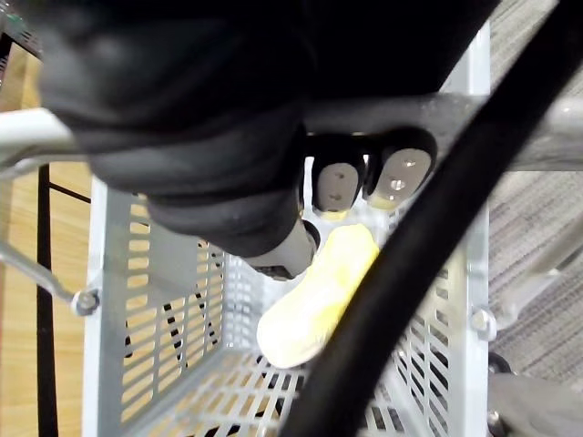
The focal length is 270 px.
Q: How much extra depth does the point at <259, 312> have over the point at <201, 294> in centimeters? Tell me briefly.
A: Just about 5.3cm.
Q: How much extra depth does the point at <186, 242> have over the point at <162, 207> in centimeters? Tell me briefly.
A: Just about 22.4cm.
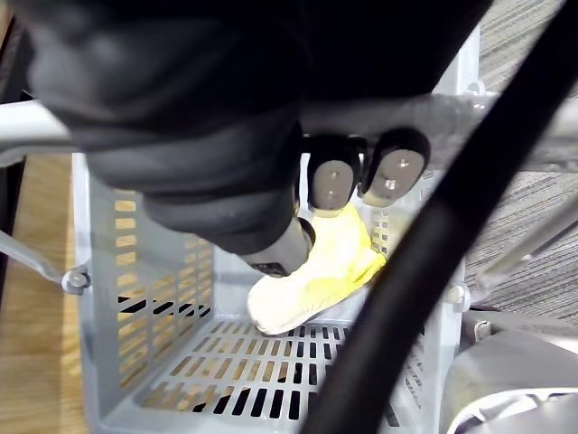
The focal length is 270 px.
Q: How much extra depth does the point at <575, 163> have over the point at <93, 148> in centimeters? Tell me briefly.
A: Just about 3.2cm.
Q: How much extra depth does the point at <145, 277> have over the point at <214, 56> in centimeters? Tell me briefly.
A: Just about 22.0cm.
